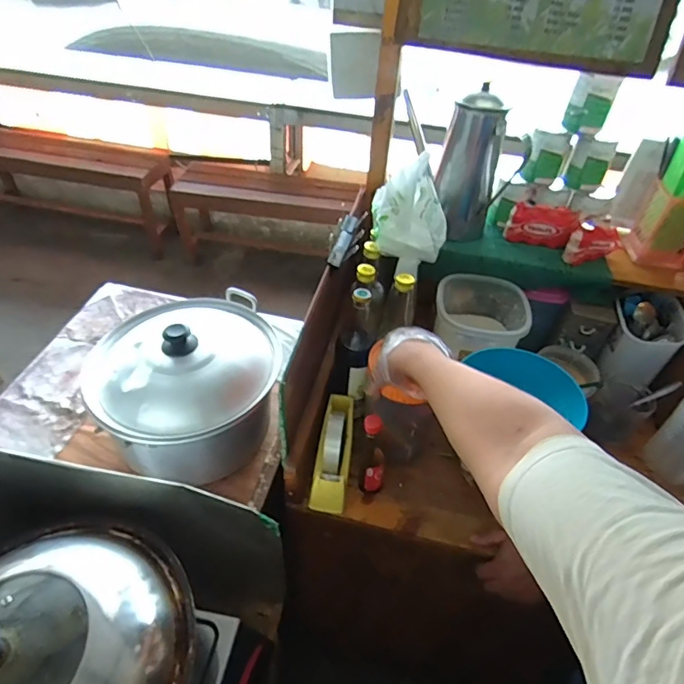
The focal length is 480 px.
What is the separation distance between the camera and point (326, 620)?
3.635ft

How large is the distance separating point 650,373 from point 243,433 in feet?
2.405

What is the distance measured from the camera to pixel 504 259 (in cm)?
92.3

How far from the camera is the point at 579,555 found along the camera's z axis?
288 millimetres

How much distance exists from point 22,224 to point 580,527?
285.0 centimetres

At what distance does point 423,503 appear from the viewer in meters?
0.777

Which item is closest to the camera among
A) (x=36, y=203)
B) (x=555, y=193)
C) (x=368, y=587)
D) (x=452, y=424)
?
(x=452, y=424)

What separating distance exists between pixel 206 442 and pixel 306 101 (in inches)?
78.52

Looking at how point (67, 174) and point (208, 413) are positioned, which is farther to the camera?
point (67, 174)

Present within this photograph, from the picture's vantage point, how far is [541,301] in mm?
955

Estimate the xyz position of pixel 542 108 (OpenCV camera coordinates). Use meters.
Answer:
(0.382, -0.445, 0.922)

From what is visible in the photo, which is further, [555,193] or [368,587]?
[368,587]

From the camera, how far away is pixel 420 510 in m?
0.771

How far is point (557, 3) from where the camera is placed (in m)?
0.648

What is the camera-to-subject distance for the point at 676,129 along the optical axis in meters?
0.859

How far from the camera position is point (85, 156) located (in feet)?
8.053

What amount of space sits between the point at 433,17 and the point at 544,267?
480mm

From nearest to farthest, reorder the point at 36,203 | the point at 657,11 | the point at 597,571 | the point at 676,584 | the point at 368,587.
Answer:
1. the point at 676,584
2. the point at 597,571
3. the point at 657,11
4. the point at 368,587
5. the point at 36,203

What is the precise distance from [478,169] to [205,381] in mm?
626

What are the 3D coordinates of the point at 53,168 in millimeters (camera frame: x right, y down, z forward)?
(-1428, -860, 2401)

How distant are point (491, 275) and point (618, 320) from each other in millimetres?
256

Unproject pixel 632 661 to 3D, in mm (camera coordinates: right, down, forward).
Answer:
(139, 152, 231)

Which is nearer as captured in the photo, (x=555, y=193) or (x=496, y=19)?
(x=496, y=19)
